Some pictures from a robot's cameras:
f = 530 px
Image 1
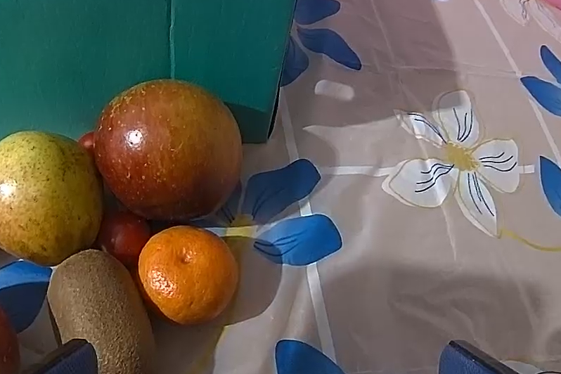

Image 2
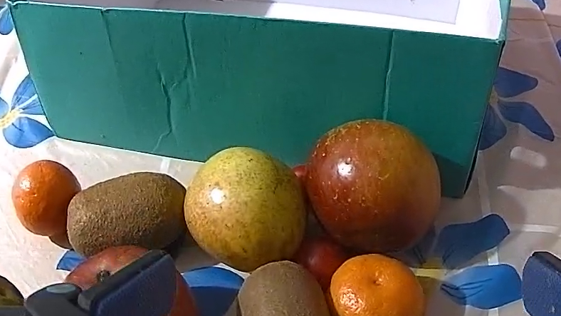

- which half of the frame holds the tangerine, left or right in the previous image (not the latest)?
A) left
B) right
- A
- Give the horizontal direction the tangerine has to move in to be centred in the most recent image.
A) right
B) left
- B
